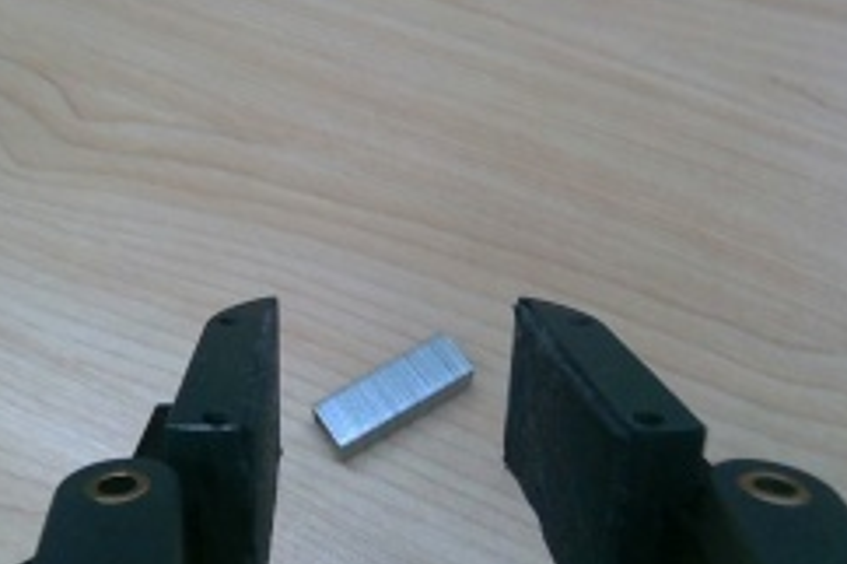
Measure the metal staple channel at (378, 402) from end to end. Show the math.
Physical size ≈ 3.4 cm
Opposite edges: (330, 432), (459, 354)
Size in pixels = √((459 - 330)² + (432 - 354)²) = 151 px
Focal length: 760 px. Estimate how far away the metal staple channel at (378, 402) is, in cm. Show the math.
Depth = focal length · physical size / size in pixels = 760 · 3.4 / 151 = 17.1 cm
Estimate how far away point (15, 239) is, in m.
0.213
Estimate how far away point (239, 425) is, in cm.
6.9
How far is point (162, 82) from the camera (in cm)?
24.8
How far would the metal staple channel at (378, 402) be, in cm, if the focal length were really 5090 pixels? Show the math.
Depth = focal length · physical size / size in pixels = 5090 · 3.4 / 151 = 114.6 cm
